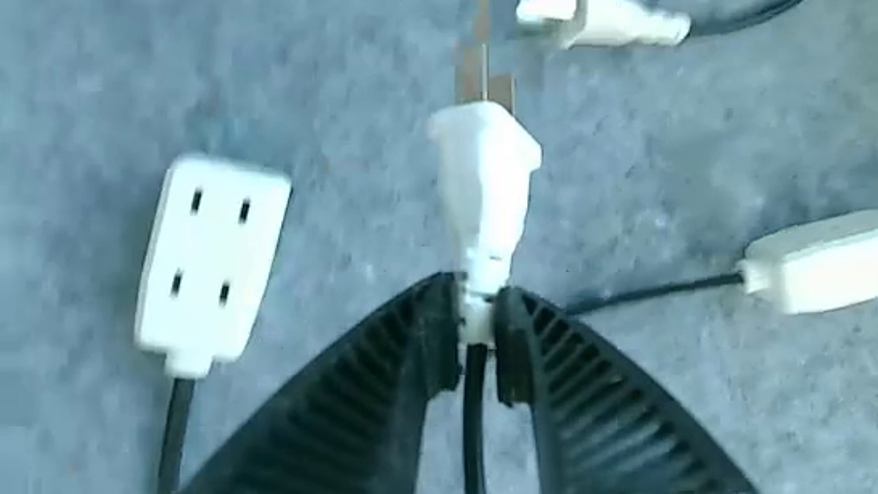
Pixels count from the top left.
Q1. Is it wrong to say the white two-prong plug isn't to the left of the white outlet block located at (211,256)?
A1. no

Q2. If this image were a map with north pointing up, which of the white two-prong plug or the white outlet block located at (211,256) would lie further north?
A2. the white two-prong plug

Q3. Tap the white outlet block located at (211,256) on its side farthest from the white two-prong plug. Does it scoot left or right as the camera sees it?
A3. right

